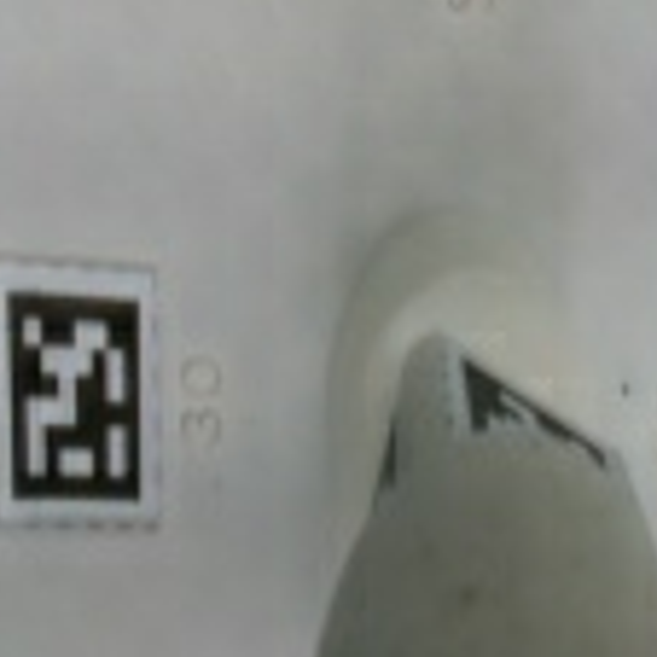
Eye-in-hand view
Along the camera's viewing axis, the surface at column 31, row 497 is 16.2 cm out.
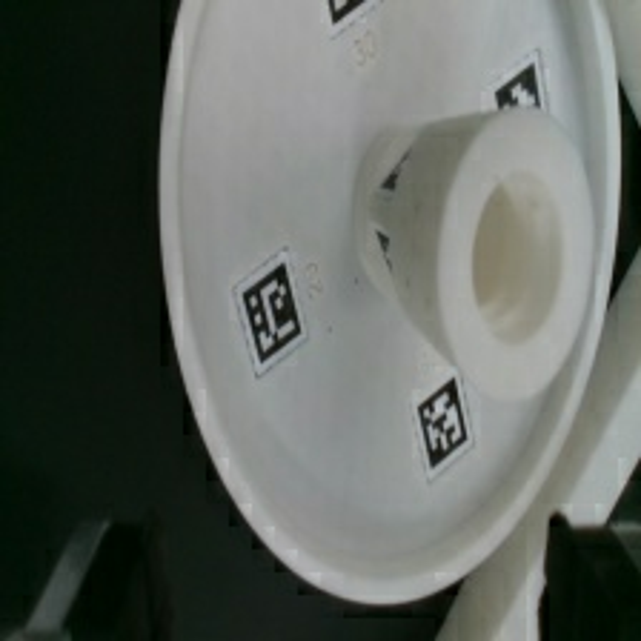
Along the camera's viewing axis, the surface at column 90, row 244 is 18.7 cm out.
